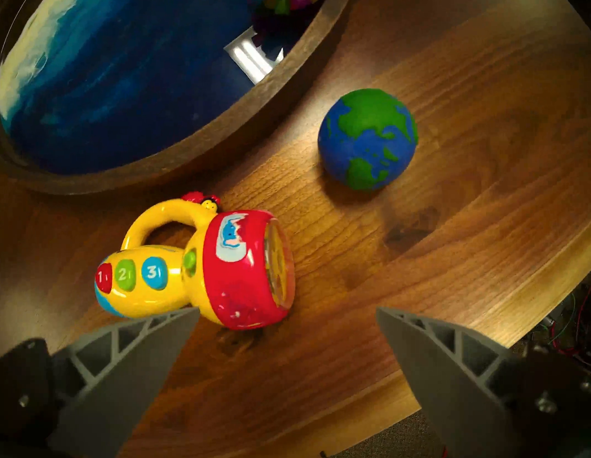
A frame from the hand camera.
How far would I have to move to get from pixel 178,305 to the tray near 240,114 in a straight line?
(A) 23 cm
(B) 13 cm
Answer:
B
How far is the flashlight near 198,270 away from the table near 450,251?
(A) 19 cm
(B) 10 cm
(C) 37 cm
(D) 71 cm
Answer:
A
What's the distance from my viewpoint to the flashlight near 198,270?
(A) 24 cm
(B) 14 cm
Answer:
B
